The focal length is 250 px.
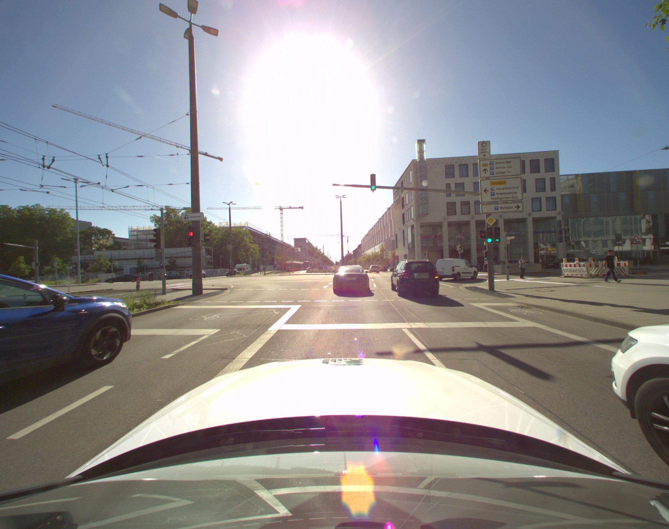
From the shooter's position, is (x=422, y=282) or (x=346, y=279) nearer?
(x=422, y=282)

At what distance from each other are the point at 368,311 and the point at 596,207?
6389 cm

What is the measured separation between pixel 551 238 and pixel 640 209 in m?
16.2

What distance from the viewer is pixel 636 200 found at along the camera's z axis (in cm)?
4742

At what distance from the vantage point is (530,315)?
717 cm

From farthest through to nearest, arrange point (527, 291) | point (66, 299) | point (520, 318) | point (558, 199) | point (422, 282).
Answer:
1. point (558, 199)
2. point (527, 291)
3. point (422, 282)
4. point (520, 318)
5. point (66, 299)

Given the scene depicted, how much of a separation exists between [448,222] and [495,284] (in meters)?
36.8

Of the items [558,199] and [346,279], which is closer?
[346,279]

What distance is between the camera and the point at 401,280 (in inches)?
433

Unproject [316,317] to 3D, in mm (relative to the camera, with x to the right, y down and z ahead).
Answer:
(-657, 1578, 7378)

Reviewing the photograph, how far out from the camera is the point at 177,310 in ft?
28.7

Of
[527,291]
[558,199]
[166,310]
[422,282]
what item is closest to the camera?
[166,310]

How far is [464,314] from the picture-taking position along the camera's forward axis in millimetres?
7441

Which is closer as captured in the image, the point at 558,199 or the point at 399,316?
the point at 399,316

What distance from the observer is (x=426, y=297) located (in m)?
11.1

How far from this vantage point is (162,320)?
7034mm

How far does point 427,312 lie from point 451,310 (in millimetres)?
987

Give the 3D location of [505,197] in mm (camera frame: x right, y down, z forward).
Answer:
(8459, -3303, 12746)

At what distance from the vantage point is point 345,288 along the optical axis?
12.7m

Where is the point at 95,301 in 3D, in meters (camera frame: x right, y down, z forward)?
(-3.82, 0.60, 3.92)

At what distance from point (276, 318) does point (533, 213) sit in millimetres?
54000

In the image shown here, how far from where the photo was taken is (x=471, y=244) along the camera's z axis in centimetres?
4677

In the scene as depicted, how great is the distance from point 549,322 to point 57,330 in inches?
371
